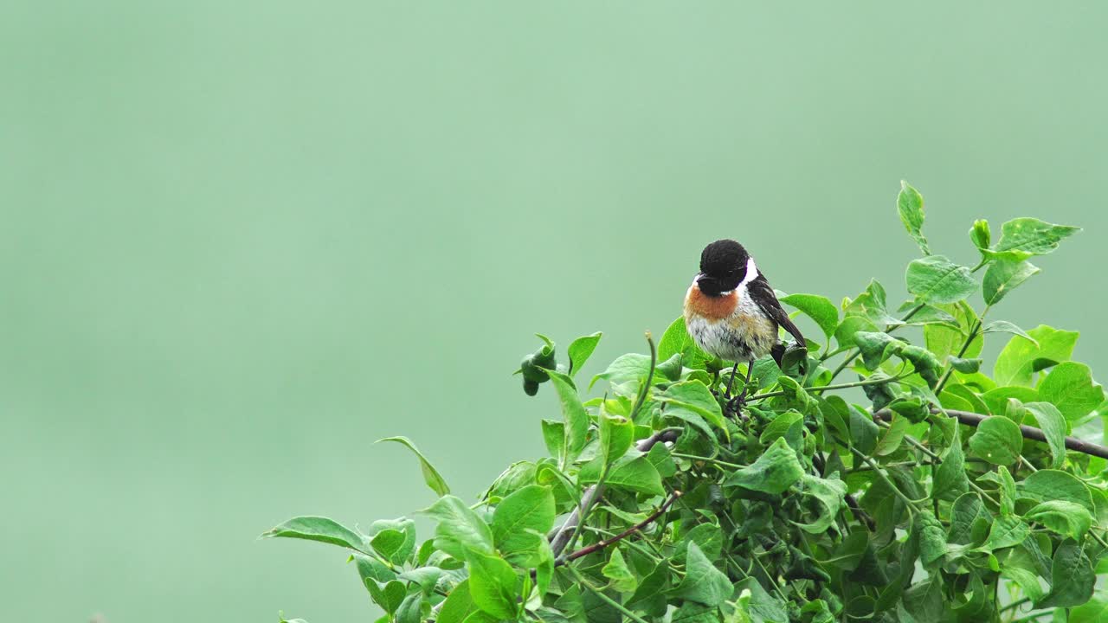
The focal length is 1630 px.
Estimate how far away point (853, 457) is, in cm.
111.5
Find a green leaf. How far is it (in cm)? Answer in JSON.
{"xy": [318, 532], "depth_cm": 97.2}
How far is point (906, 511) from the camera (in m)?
1.082
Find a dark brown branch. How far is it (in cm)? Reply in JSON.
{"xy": [597, 491], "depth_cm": 93.0}
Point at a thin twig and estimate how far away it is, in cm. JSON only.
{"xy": [834, 386], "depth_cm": 105.8}
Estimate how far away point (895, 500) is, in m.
1.079
